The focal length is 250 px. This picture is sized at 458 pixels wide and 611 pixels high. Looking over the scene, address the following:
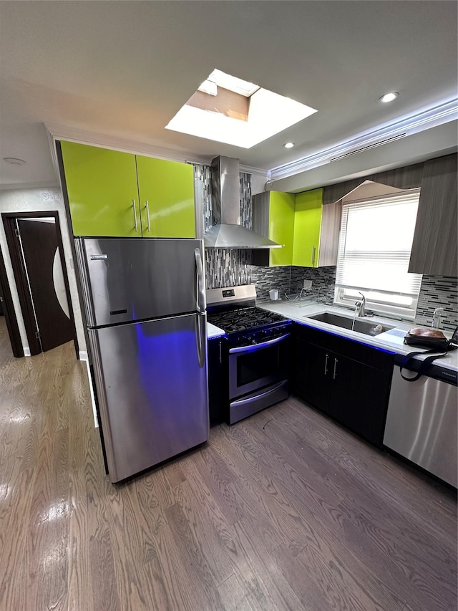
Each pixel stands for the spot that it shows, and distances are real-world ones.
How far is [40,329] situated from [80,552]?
340 cm

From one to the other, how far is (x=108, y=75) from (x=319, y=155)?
73.2 inches

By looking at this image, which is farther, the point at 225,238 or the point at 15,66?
the point at 225,238

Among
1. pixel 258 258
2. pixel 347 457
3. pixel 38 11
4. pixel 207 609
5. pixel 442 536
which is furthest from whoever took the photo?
pixel 258 258

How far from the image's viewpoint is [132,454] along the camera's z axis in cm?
166

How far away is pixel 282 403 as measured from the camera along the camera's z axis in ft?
8.29

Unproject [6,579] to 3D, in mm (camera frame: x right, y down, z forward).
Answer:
(-1088, 1342, 1208)

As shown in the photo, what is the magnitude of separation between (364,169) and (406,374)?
1542 mm

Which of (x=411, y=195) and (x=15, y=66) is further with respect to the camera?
(x=411, y=195)

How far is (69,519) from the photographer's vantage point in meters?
1.48

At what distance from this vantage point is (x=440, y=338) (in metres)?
1.62

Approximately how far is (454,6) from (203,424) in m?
2.51

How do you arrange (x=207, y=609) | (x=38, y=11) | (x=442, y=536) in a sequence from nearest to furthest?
(x=38, y=11), (x=207, y=609), (x=442, y=536)

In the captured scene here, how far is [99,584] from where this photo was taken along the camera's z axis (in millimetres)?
1188

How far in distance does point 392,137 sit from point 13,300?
4.78 meters

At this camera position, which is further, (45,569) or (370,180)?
(370,180)

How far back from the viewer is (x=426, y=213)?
1715 mm

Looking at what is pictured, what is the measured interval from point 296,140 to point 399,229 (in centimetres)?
118

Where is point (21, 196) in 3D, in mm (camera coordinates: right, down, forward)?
(-2766, -1447, 3283)

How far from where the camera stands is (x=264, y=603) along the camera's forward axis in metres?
1.12

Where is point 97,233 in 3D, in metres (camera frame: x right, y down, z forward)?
(-0.78, -0.43, 1.46)

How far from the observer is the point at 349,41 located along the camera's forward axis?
1.07 meters

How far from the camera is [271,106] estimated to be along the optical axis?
5.99ft
